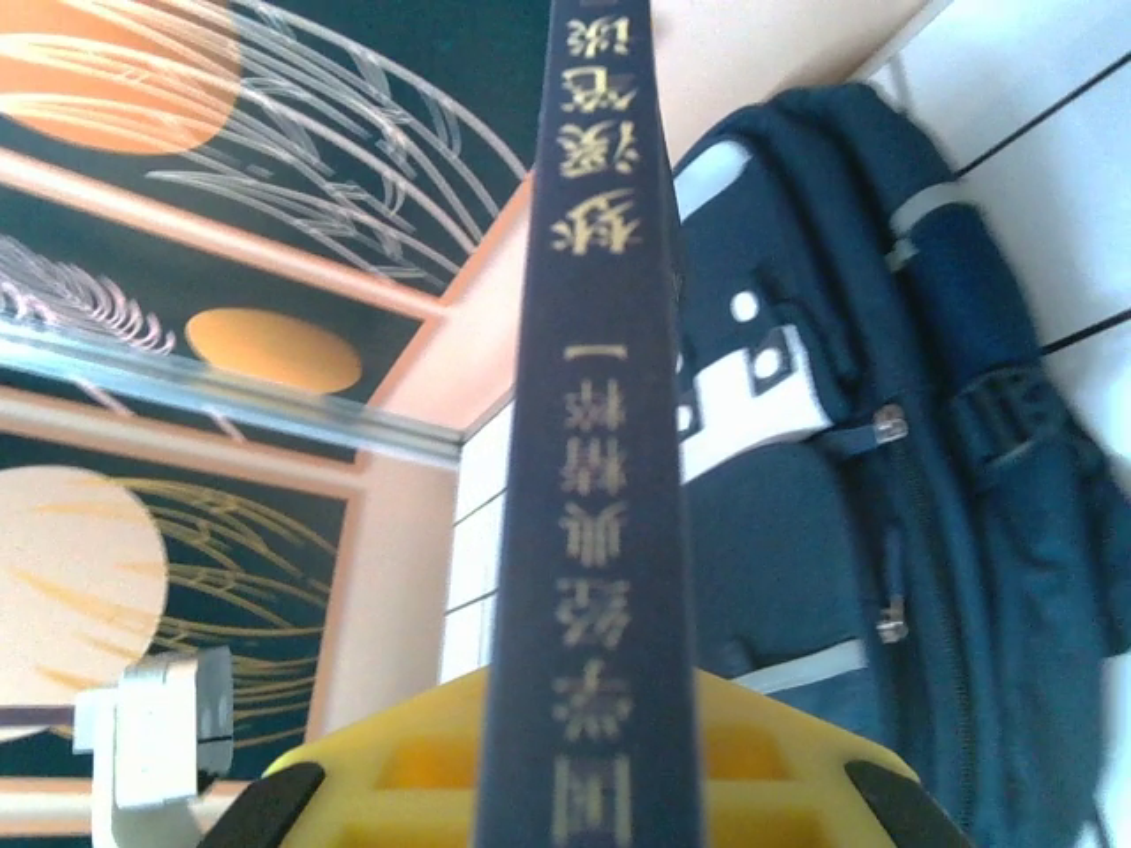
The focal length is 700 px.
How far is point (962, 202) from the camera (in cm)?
26.4
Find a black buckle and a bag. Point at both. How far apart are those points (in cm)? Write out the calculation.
Black buckle: pixel (1011, 407), depth ≈ 22.9 cm
Bag: pixel (912, 522), depth ≈ 24.9 cm
Offset in the image plane ≈ 4.7 cm
Depth offset = 24.9 − 22.9 = 2.0 cm
Straight-line distance = √(offset in the image plane² + depth offset²) = √(4.7² + 2.0²) = 5.1 cm
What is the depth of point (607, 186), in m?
0.069
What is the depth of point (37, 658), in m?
0.639
